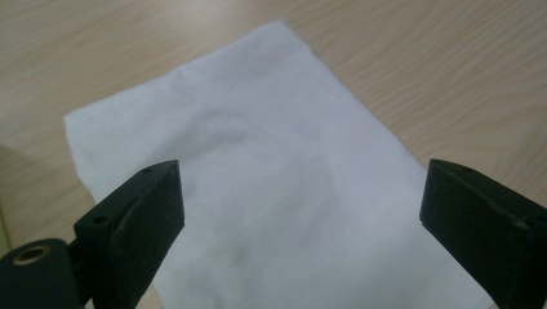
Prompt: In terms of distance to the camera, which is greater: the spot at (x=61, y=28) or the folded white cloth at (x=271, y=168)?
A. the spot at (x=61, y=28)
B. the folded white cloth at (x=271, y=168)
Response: A

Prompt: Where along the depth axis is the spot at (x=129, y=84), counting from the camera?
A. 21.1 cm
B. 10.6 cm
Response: A

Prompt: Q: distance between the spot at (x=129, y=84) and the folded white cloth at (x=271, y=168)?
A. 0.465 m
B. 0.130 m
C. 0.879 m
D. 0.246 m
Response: B

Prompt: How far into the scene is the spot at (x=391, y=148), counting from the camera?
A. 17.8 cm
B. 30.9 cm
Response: A

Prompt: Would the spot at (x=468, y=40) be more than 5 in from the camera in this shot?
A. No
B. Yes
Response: B

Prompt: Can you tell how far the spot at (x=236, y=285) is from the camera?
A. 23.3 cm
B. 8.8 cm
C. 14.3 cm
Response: C

